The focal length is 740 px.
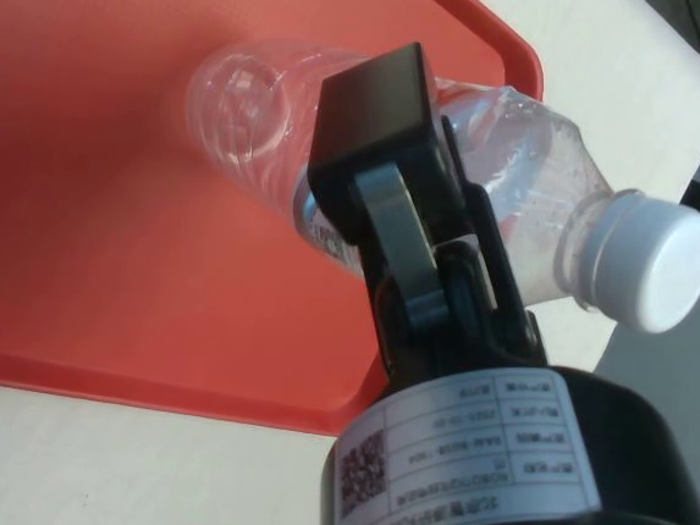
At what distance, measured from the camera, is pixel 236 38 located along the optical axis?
338 mm

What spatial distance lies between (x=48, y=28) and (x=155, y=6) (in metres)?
0.045

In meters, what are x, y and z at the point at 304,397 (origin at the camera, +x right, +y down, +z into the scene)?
(-0.027, 0.080, 0.440)

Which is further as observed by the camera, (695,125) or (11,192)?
(695,125)

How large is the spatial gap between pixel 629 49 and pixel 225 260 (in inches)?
12.36

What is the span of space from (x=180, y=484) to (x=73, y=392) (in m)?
0.100

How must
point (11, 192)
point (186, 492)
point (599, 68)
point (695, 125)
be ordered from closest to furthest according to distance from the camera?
point (11, 192) < point (186, 492) < point (599, 68) < point (695, 125)

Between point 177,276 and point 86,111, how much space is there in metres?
0.091

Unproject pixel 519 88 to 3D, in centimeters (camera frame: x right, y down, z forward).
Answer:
(10.2, -10.4, 44.9)

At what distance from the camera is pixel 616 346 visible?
1.262m

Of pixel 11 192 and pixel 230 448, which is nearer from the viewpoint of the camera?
pixel 11 192

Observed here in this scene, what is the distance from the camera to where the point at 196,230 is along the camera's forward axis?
0.360m

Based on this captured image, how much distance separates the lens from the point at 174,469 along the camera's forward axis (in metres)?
0.405

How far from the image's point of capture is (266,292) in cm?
39.8

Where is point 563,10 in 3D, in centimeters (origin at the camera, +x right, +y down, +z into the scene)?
(12.9, -15.2, 45.4)

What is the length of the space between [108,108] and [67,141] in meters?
0.022

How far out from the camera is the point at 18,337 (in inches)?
12.88

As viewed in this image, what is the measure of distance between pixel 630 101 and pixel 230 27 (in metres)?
0.313

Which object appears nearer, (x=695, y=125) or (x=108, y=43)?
(x=108, y=43)

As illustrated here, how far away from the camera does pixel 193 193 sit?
0.353 metres

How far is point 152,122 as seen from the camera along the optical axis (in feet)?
1.080

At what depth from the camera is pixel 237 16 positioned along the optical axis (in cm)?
33.5

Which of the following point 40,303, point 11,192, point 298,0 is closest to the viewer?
point 11,192
